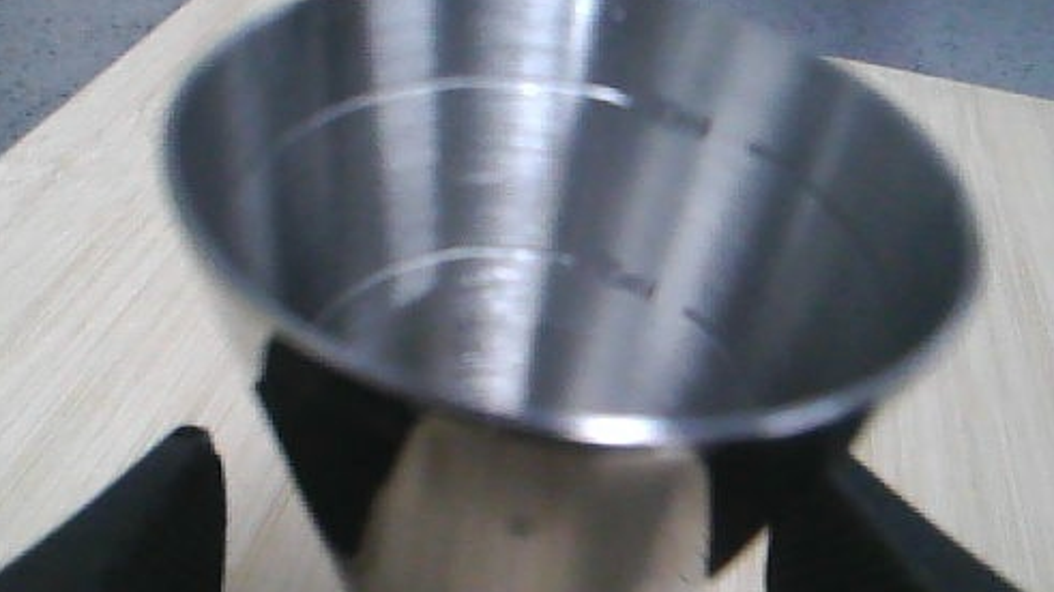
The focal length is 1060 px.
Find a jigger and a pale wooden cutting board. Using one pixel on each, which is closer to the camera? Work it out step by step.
Jigger: pixel (576, 260), depth: about 10.2 cm
Pale wooden cutting board: pixel (18, 350), depth: about 20.1 cm
Compare the depths: 10.2 < 20.1
Closer: jigger
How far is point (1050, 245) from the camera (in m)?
0.271
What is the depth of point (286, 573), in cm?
17.1
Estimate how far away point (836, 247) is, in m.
0.081
